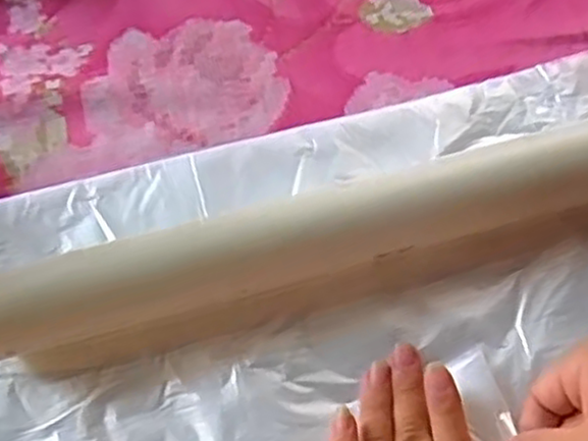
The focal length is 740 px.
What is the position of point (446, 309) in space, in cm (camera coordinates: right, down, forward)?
(7.1, 4.1, 33.9)

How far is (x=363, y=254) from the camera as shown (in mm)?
340

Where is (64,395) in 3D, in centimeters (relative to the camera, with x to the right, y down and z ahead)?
(-10.2, 7.9, 33.8)

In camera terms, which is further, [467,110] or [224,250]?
[467,110]

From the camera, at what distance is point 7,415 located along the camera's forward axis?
337mm

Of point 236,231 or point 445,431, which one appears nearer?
point 445,431

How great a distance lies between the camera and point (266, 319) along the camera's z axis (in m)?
0.34

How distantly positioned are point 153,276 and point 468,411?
5.97 inches

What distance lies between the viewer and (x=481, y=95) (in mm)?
391

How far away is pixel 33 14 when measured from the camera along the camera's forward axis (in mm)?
454

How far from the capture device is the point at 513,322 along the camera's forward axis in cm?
33.2

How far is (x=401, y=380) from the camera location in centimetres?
32.0

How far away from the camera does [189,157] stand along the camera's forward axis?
1.272ft

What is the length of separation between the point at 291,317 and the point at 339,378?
36mm

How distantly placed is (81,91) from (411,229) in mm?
202

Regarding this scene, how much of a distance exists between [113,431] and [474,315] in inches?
6.70

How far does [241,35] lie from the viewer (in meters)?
0.43

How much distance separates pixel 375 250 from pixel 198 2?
0.20 meters

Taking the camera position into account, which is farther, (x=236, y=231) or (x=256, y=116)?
(x=256, y=116)

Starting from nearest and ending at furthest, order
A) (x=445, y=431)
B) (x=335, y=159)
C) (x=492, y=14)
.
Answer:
(x=445, y=431) → (x=335, y=159) → (x=492, y=14)

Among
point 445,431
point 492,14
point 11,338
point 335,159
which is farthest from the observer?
point 492,14

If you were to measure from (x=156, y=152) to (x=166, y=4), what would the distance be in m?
0.10

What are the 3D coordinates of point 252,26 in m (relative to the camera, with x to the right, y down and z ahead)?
(-0.023, -0.110, 0.435)
